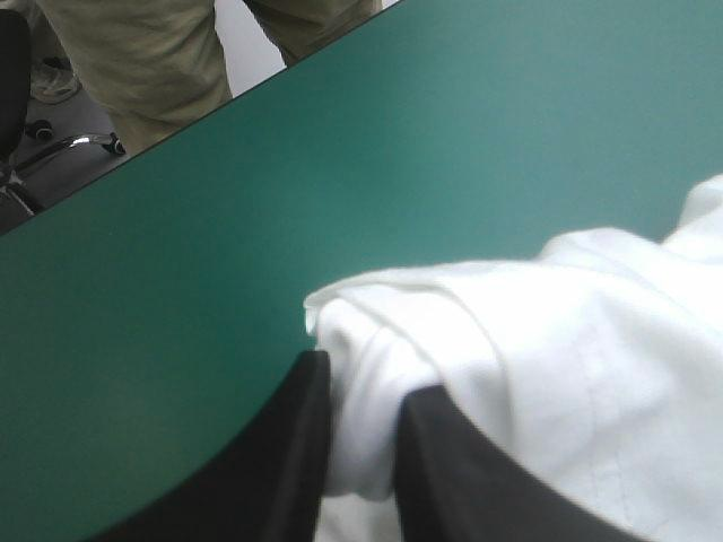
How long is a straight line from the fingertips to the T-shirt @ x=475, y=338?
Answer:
3cm
